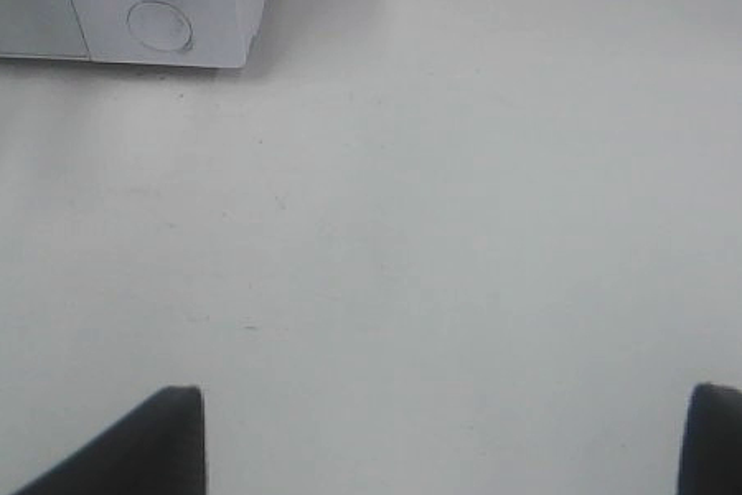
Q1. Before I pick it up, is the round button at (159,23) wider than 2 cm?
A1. yes

